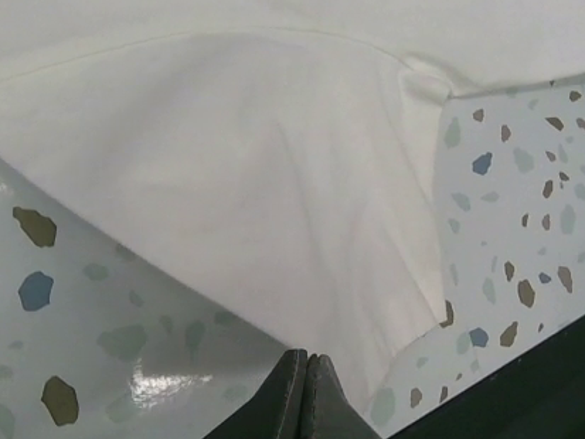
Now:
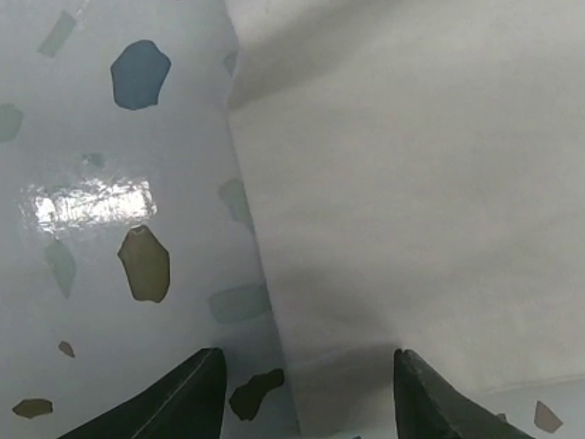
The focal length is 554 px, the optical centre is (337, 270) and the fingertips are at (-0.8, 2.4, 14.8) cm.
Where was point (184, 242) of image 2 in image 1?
[82, 379]
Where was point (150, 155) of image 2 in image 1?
[51, 333]
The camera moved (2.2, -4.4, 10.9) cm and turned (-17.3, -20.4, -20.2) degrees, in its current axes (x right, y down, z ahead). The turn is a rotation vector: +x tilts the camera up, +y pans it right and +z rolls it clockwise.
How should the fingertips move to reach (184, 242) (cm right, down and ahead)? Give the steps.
Match in image 1: (82, 379)
Lens distortion: small
With the camera's turn undone = (82, 379) rotated by (17.3, 20.4, 20.2) degrees = (301, 156)
Parallax in x = 301 − 184 = 117 px
Pixels from centre = 301 − 337 = -36 px
Depth = (focal length × move right − pixels from centre × move ahead) / parallax = (554 × 2.2 − (-36) × 10.9) / 117 = (1218.8 − (-392.4)) / 117 = 1611.2 / 117 = 13.8 cm
Right of the camera = (x − centre x) × depth / focal length = (184 − 337) × 13.8 / 554 = -3.8 cm
Down from the camera = (y − centre y) × depth / focal length = (242 − 270) × 13.8 / 554 = -0.7 cm
Offset = (right, down, depth) − fingertips = (-3.8, -0.7, 13.8) − (-0.8, 2.4, 14.8) = (-3.0, -3.1, -1.0) cm
Between the fingers? no
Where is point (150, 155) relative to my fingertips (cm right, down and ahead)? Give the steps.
Match in image 1: (51, 333)
Lens distortion: small
With the camera's turn undone = (51, 333) rotated by (17.3, 20.4, 20.2) degrees = (287, 105)
Parallax in x = 287 − 150 = 137 px
Pixels from centre = 287 − 337 = -50 px
Depth = (focal length × move right − pixels from centre × move ahead) / parallax = (554 × 2.2 − (-50) × 10.9) / 137 = (1218.8 − (-545)) / 137 = 1763.8 / 137 = 12.9 cm
Right of the camera = (x − centre x) × depth / focal length = (150 − 337) × 12.9 / 554 = -4.4 cm
Down from the camera = (y − centre y) × depth / focal length = (155 − 270) × 12.9 / 554 = -2.7 cm
Offset = (right, down, depth) − fingertips = (-4.4, -2.7, 12.9) − (-0.8, 2.4, 14.8) = (-3.6, -5.1, -1.9) cm
Between the fingers? no
